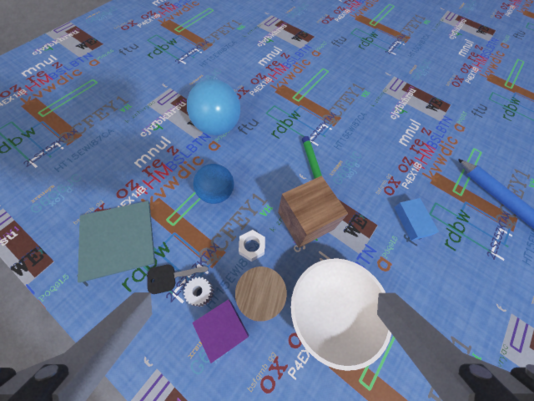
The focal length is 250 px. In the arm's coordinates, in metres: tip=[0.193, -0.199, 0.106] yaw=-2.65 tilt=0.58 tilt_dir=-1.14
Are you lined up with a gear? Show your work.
Gear: at (193, 290)
Spot straight below the gripper: (260, 311)
Offset right in the image ~ -0.061 m
Offset up in the image ~ 0.019 m
Image right, in the arm's axes = (cos(yaw), sin(yaw)) = (cos(-2.65), sin(-2.65)) = (-0.882, -0.472)
Image up, in the arm's axes = (-sin(yaw), cos(yaw)) = (0.472, -0.882)
Move = offset right * image right + offset up * image up = -0.061 * (-0.882, -0.472) + 0.019 * (0.472, -0.882) = (0.063, 0.012) m
New position = tip + move = (0.193, -0.199) + (0.063, 0.012) = (0.256, -0.187) m
Length of the move = sqrt(0.063**2 + 0.012**2) = 0.064 m
Lined up (within 0.02 m)? 0.064 >= 0.02, so no
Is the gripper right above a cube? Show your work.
Cube: at (220, 330)
Spot straight below the gripper: (260, 311)
Offset right in the image ~ -0.032 m
Offset up in the image ~ -0.013 m
Image right, in the arm's axes = (cos(yaw), sin(yaw)) = (cos(-2.65), sin(-2.65)) = (-0.882, -0.472)
Image up, in the arm's axes = (-sin(yaw), cos(yaw)) = (0.472, -0.882)
Move = offset right * image right + offset up * image up = -0.032 * (-0.882, -0.472) + (-0.013) * (0.472, -0.882) = (0.022, 0.027) m
New position = tip + move = (0.193, -0.199) + (0.022, 0.027) = (0.215, -0.172) m
Length of the move = sqrt(0.022**2 + 0.027**2) = 0.035 m
Lined up (within 0.02 m)? 0.035 >= 0.02, so no
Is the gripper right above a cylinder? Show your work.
Cylinder: at (260, 293)
Spot straight below the gripper: (260, 311)
Offset right in the image ~ -0.001 m
Offset up in the image ~ 0.012 m
Image right, in the arm's axes = (cos(yaw), sin(yaw)) = (cos(-2.65), sin(-2.65)) = (-0.882, -0.472)
Image up, in the arm's axes = (-sin(yaw), cos(yaw)) = (0.472, -0.882)
Move = offset right * image right + offset up * image up = -0.001 * (-0.882, -0.472) + 0.012 * (0.472, -0.882) = (0.007, -0.010) m
New position = tip + move = (0.193, -0.199) + (0.007, -0.010) = (0.200, -0.209) m
Length of the move = sqrt(0.007**2 + (-0.010)**2) = 0.012 m
Lined up (within 0.02 m)? 0.012 < 0.02, so yes
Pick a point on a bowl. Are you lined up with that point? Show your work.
Bowl: at (340, 314)
Spot straight below the gripper: (260, 311)
Offset right in the image ~ 0.075 m
Offset up in the image ~ -0.002 m
Image right, in the arm's axes = (cos(yaw), sin(yaw)) = (cos(-2.65), sin(-2.65)) = (-0.882, -0.472)
Image up, in the arm's axes = (-sin(yaw), cos(yaw)) = (0.472, -0.882)
Move = offset right * image right + offset up * image up = 0.075 * (-0.882, -0.472) + (-0.002) * (0.472, -0.882) = (-0.067, -0.034) m
New position = tip + move = (0.193, -0.199) + (-0.067, -0.034) = (0.126, -0.233) m
Length of the move = sqrt((-0.067)**2 + (-0.034)**2) = 0.075 m
Lined up (within 0.02 m)? 0.075 >= 0.02, so no
